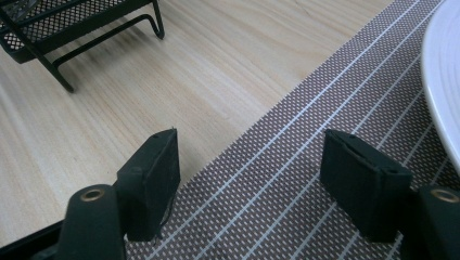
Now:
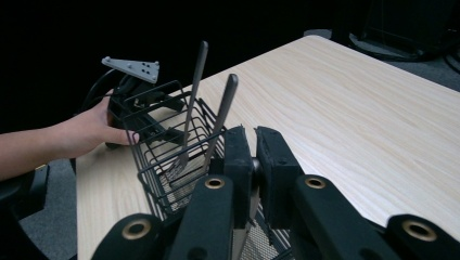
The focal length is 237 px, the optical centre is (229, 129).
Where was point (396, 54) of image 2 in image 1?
out of view
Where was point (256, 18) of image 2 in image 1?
out of view
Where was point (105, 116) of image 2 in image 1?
out of view
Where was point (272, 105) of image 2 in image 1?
out of view
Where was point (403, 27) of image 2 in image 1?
out of view
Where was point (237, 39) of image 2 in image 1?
out of view
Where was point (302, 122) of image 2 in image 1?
out of view
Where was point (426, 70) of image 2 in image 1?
out of view
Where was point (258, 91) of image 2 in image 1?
out of view
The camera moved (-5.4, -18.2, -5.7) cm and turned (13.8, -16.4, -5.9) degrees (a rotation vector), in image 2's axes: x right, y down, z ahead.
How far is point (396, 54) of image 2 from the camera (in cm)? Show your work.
Match in image 1: out of view, so can't triangulate
Estimated depth ≈ 149.1 cm
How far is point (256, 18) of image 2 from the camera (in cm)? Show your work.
Match in image 1: out of view, so can't triangulate
Estimated depth ≈ 125.4 cm
